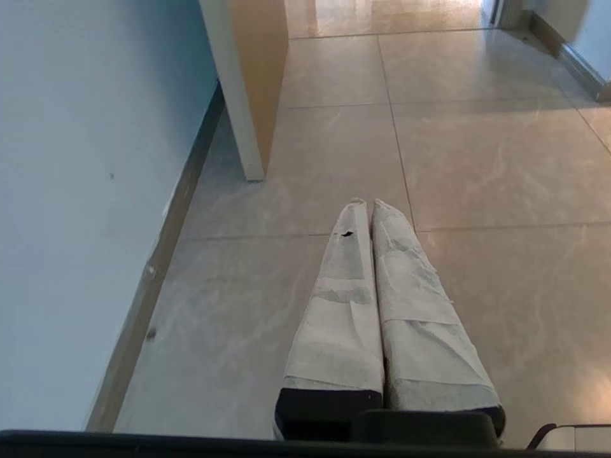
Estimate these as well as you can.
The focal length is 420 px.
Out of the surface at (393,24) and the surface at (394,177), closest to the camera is the surface at (394,177).
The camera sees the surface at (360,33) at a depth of 6 feet.
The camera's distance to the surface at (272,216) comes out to 4 feet.
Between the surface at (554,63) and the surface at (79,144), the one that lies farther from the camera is the surface at (554,63).
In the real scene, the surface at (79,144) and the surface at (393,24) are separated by 6 feet, point to point.
